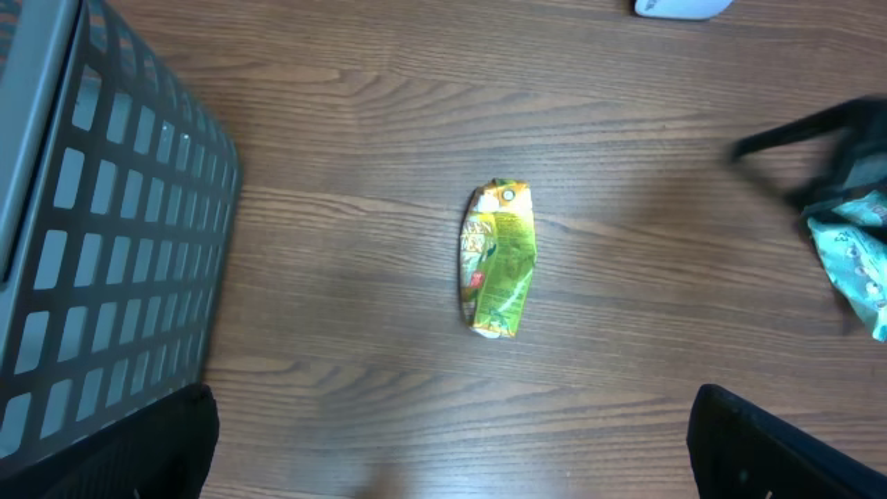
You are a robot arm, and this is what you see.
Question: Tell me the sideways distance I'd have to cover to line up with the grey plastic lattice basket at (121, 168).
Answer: Left by 16.6 cm

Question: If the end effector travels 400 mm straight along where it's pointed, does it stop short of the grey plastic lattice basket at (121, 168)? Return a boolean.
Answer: False

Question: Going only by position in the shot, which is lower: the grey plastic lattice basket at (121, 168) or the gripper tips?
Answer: The gripper tips

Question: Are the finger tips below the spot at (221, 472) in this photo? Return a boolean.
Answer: False

